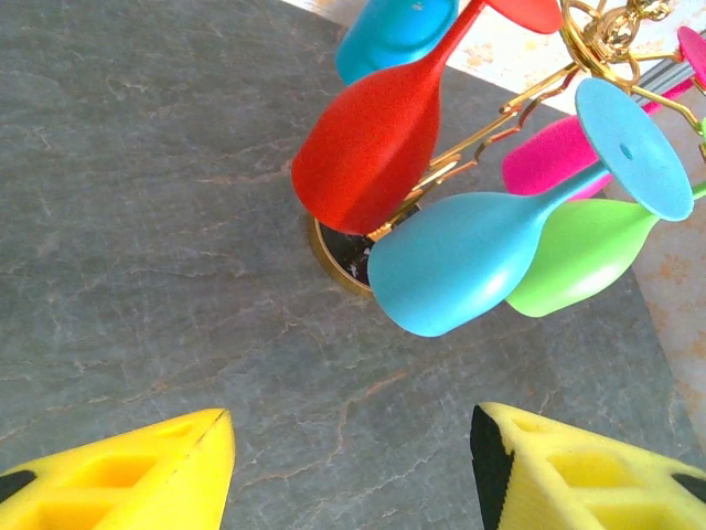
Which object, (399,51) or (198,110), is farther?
(198,110)

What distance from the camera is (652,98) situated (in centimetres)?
26.3

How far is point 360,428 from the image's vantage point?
410mm

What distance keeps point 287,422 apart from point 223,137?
29.8 centimetres

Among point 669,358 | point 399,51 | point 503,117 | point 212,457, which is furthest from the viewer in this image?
point 669,358

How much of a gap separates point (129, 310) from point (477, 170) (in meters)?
0.52

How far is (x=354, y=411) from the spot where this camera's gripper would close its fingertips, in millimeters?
337

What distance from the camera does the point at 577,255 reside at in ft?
1.05

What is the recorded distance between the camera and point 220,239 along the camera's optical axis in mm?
417

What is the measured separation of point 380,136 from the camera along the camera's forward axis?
251mm

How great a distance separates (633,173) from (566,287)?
168 millimetres

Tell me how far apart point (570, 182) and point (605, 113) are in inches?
1.38

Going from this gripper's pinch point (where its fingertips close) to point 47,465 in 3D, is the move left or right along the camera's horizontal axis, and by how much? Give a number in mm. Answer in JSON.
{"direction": "left", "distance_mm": 48}

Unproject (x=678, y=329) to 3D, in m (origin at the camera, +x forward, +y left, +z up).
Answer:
(0.753, -0.581, -0.111)

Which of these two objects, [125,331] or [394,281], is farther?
[125,331]

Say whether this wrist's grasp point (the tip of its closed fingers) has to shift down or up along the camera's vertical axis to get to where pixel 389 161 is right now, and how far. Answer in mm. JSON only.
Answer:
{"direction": "up", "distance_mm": 97}

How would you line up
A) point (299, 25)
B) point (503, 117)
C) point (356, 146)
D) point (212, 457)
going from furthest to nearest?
point (299, 25) > point (503, 117) > point (356, 146) > point (212, 457)

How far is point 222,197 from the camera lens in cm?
43.5

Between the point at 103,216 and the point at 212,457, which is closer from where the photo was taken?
the point at 212,457

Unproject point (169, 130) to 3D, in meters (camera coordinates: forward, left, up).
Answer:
(0.436, 0.180, 0.136)

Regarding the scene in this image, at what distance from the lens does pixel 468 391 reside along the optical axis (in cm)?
48.8

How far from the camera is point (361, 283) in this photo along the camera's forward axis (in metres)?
0.45

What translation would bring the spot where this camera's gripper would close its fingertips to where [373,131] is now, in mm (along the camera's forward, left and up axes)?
(157, -14, 112)

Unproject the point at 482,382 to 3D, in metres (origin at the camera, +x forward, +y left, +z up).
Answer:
(0.502, -0.157, -0.135)

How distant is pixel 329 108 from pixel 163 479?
0.807ft

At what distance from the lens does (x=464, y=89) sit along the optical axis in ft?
2.40

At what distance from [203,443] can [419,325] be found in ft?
0.74
